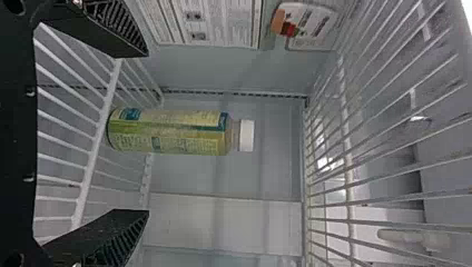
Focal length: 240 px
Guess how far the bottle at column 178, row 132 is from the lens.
Approx. 28.1 cm

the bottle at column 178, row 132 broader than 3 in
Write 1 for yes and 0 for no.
0

